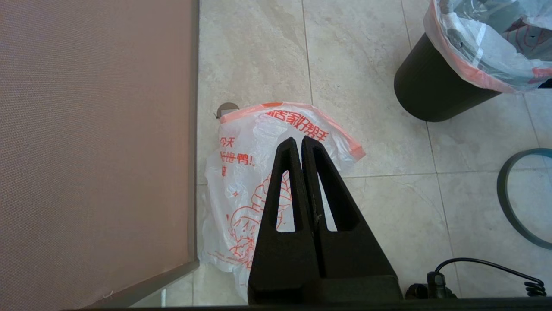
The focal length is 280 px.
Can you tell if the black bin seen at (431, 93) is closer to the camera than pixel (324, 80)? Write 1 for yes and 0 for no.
1

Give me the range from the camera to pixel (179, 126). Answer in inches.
about 22.2 inches

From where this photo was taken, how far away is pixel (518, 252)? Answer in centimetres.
about 67.7 centimetres

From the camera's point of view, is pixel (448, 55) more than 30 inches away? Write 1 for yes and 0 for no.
0

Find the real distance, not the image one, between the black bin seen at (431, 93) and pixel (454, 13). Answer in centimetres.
about 18.8 centimetres

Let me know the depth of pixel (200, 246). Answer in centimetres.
about 61.3 centimetres

